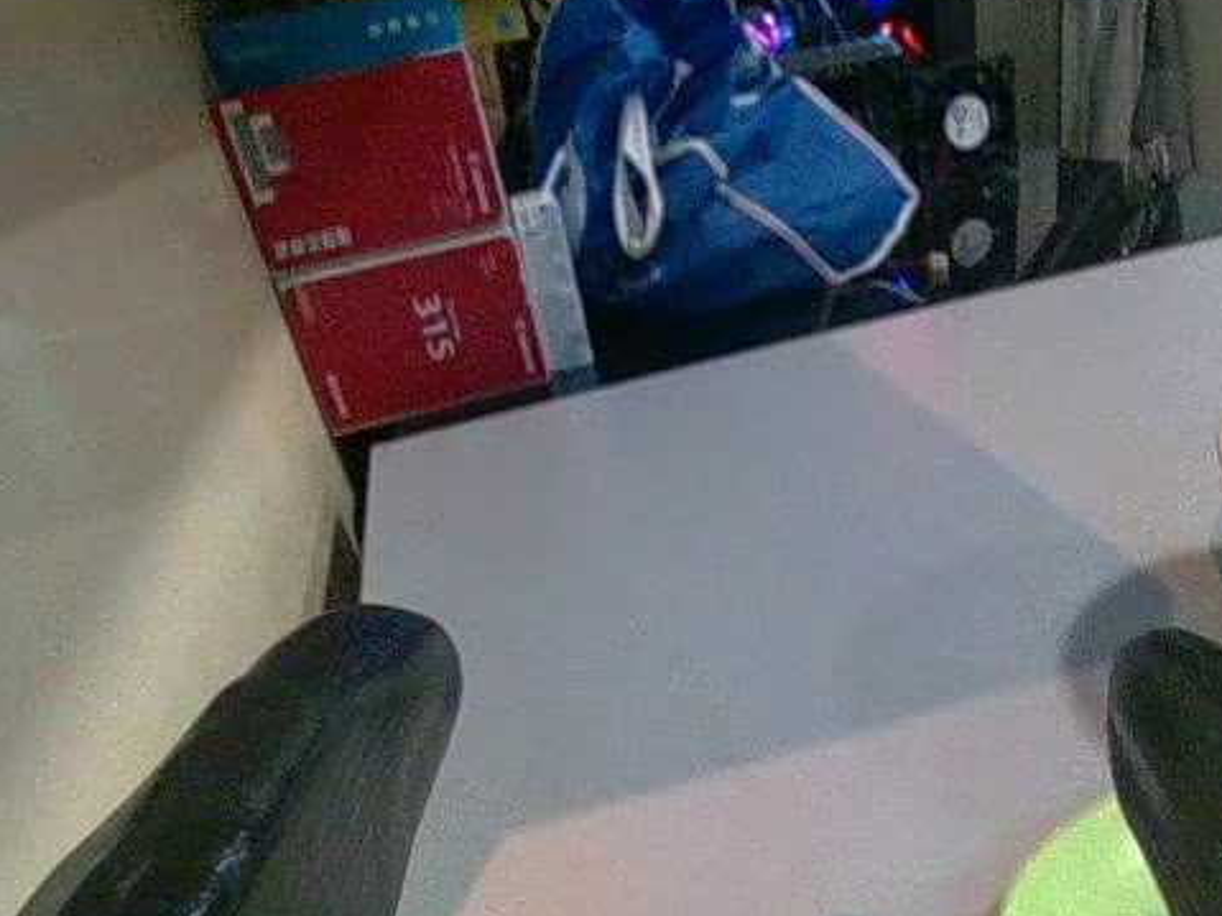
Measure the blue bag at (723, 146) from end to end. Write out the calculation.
Real span ≈ 27.0 cm
Edge pixels: (538, 130), (894, 161)
Apparent span = sqrt((894 - 538)^2 + (161 - 130)^2) = 357 px
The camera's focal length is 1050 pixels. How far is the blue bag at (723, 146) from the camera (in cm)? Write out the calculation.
Distance = focal length * real span / apparent span = 1050 * 27.0 / 357 = 79.4 cm
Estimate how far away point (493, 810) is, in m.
0.33
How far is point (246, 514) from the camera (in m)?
0.45
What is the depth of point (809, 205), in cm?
77.0
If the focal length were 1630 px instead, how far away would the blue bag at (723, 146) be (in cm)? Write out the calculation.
Distance = focal length * real span / apparent span = 1630 * 27.0 / 357 = 123.3 cm
